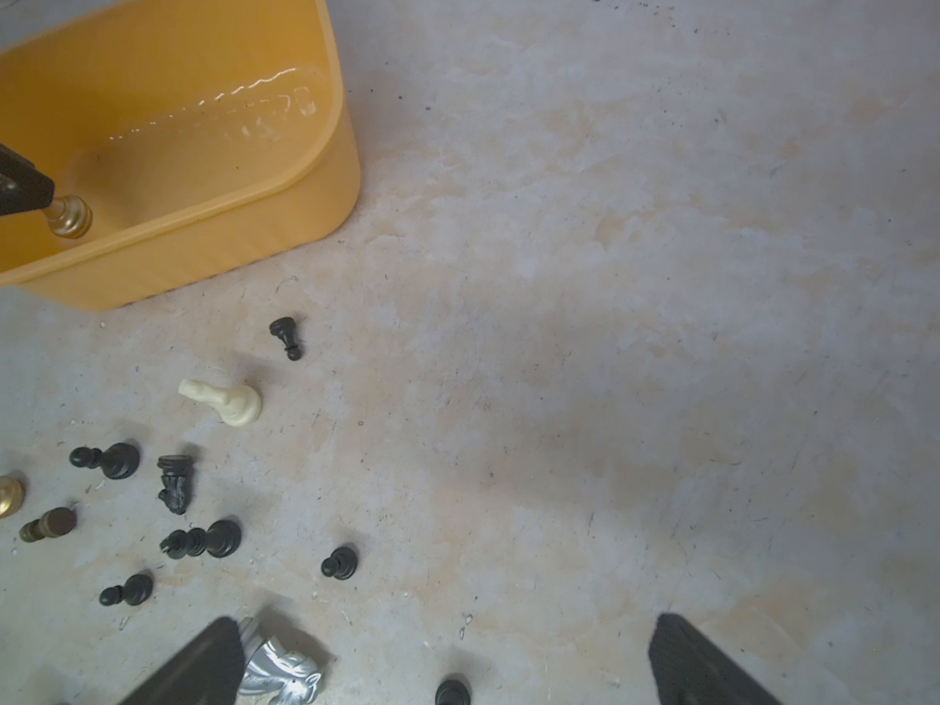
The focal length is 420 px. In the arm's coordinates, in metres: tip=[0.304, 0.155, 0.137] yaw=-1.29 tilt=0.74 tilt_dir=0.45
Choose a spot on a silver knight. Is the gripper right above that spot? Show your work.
Silver knight: at (281, 679)
Where the gripper would land: (487, 551)
Offset right in the image ≈ -0.100 m
Offset up in the image ≈ -0.055 m
Image right, in the arm's axes = (cos(yaw), sin(yaw)) = (cos(-1.29), sin(-1.29)) = (0.277, -0.961)
Image up, in the arm's axes = (-sin(yaw), cos(yaw)) = (0.961, 0.277)
Move = offset right · image right + offset up · image up = -0.100 · (0.277, -0.961) + (-0.055) · (0.961, 0.277) = (-0.081, 0.081) m
Goal = tip + move = (0.304, 0.155) + (-0.081, 0.081) = (0.223, 0.236) m
Length of the move = √((-0.081)² + 0.081²) = 0.115 m
Lined up (within 0.02 m)? 0.115 ≥ 0.02, so no
